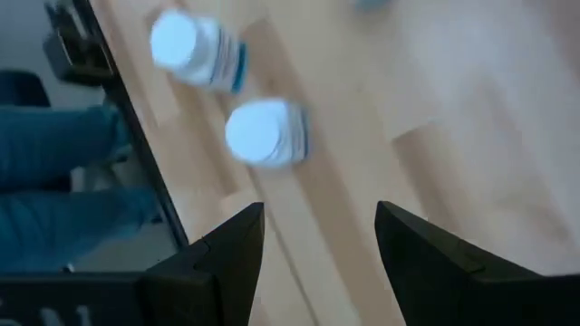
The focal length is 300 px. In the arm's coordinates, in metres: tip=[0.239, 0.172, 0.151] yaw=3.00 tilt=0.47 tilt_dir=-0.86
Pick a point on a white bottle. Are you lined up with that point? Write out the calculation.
White bottle: at (196, 50)
Spot straight below the gripper: (372, 177)
Offset right in the picture ≈ -0.113 m
Offset up in the picture ≈ 0.095 m
Picture right, in the arm's axes = (cos(yaw), sin(yaw)) = (cos(3.00), sin(3.00)) = (-0.990, 0.141)
Picture up, in the arm's axes = (-sin(yaw), cos(yaw)) = (-0.141, -0.990)
Move = offset right · picture right + offset up · picture up = -0.113 · (-0.990, 0.141) + 0.095 · (-0.141, -0.990) = (0.098, -0.110) m
Goal = tip + move = (0.239, 0.172) + (0.098, -0.110) = (0.337, 0.062) m
Length of the move = √(0.098² + (-0.110)²) = 0.147 m
Lined up (within 0.02 m)? 0.147 ≥ 0.02, so no
